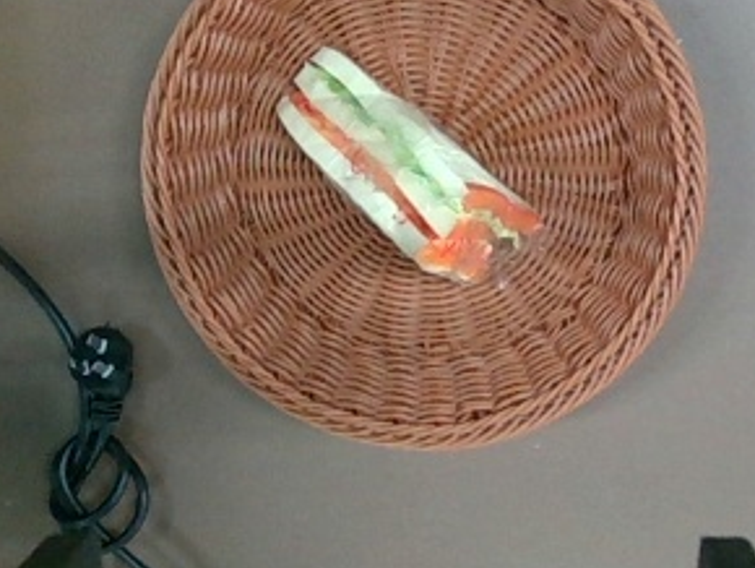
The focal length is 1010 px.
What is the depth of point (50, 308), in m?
0.60
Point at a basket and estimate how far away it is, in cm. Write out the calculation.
Pixel: (581, 58)
Edge pixels: (141, 168), (704, 168)
Apparent size = 704 - 141 = 563 px
Real size: about 29.0 cm
Depth = focal length * real size / apparent size = 1010 * 29.0 / 563 = 52.0 cm
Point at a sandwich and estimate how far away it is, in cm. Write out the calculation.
Pixel: (407, 168)
Edge pixels: (363, 213), (437, 129)
Apparent size = sqrt((437 - 363)^2 + (213 - 129)^2) = 112 px
Real size: about 5.3 cm
Depth = focal length * real size / apparent size = 1010 * 5.3 / 112 = 47.8 cm
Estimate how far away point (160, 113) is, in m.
0.52
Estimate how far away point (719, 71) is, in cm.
55.6
